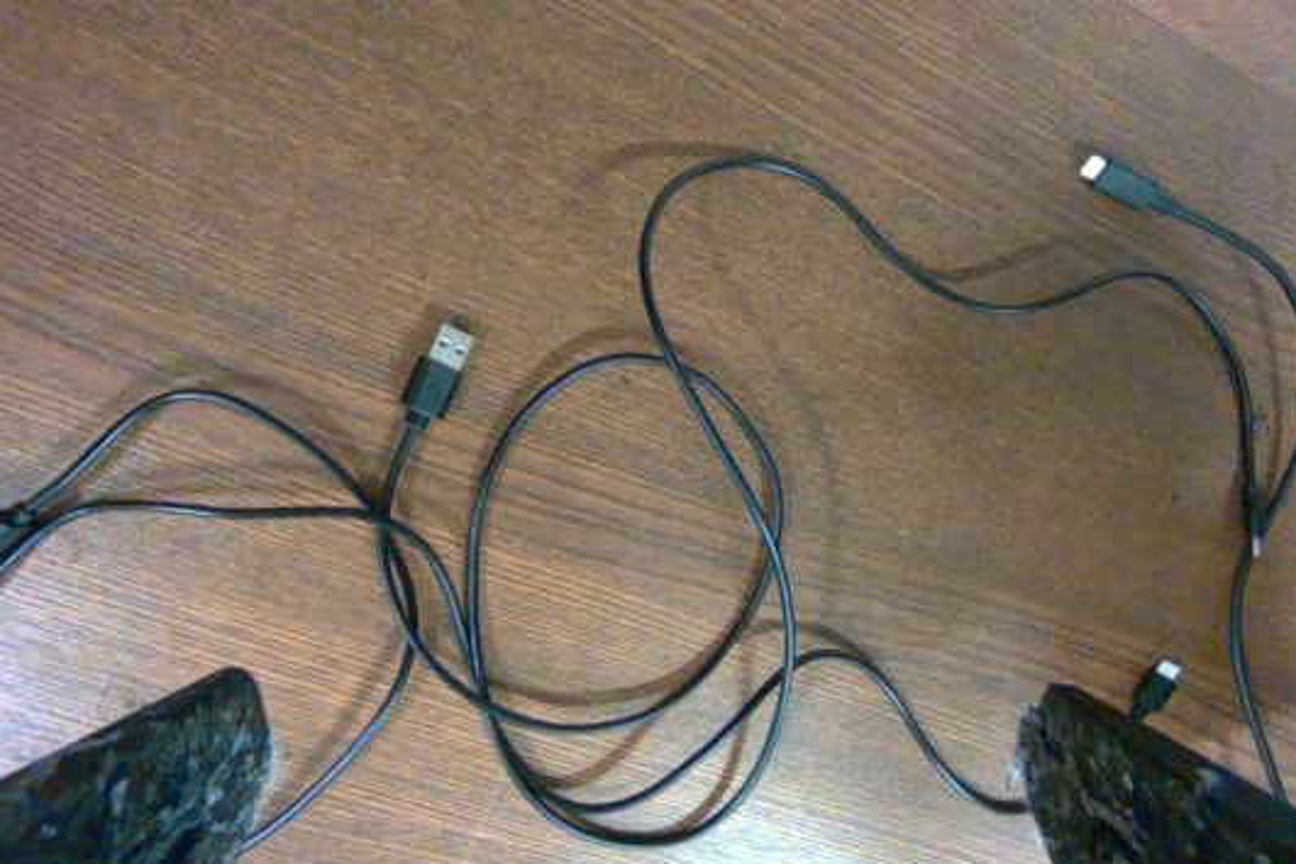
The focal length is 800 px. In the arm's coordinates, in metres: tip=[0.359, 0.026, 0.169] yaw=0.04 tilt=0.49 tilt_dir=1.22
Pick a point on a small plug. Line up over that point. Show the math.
Small plug: pixel (438, 367)
Spot straight below the gripper: (558, 536)
Gap right in the image ≈ -0.040 m
Gap up in the image ≈ 0.057 m
Image right, in the arm's axes = (cos(yaw), sin(yaw)) = (cos(0.04), sin(0.04)) = (0.999, 0.040)
Image up, in the arm's axes = (-sin(yaw), cos(yaw)) = (-0.040, 0.999)
Move = gap right * image right + gap up * image up = -0.040 * (0.999, 0.040) + 0.057 * (-0.040, 0.999) = (-0.042, 0.055) m
Goal = tip + move = (0.359, 0.026) + (-0.042, 0.055) = (0.317, 0.081) m
Length of the move = sqrt((-0.042)^2 + 0.055^2) = 0.069 m
Lined up already (within 0.02 m)? 0.069 >= 0.02, so no
